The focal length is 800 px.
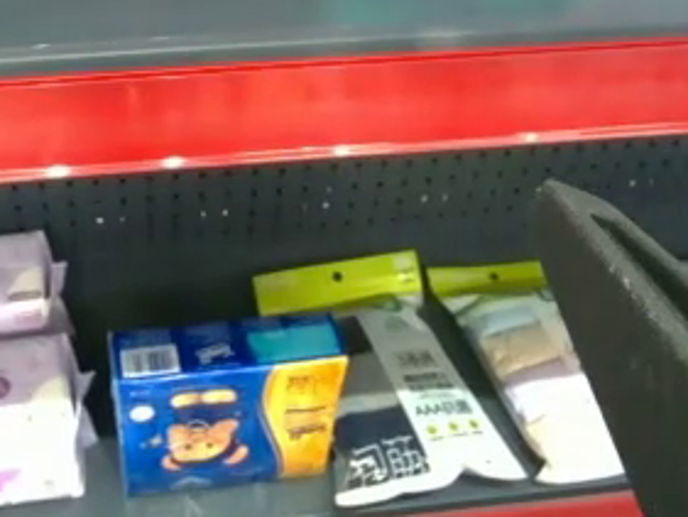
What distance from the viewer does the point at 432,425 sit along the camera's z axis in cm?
66.3

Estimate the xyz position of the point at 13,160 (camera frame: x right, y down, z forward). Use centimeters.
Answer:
(-12.8, -3.9, 29.7)

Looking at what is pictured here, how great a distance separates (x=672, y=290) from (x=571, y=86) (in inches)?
10.16

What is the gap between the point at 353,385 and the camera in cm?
68.0

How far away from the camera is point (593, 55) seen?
1.154ft

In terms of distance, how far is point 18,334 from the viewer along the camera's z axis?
61.6cm

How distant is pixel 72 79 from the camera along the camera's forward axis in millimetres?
297

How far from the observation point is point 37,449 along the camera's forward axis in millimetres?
551

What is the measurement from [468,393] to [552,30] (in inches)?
16.37

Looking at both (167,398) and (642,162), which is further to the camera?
(642,162)

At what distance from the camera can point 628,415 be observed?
113mm

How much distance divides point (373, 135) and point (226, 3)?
0.084 meters

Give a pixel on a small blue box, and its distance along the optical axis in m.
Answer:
(226, 407), 0.563 m

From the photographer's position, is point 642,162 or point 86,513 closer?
point 86,513

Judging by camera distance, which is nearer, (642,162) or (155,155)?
(155,155)

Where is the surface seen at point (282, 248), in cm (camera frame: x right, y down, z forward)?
(-6.1, -1.0, 80.2)

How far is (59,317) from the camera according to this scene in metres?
0.647
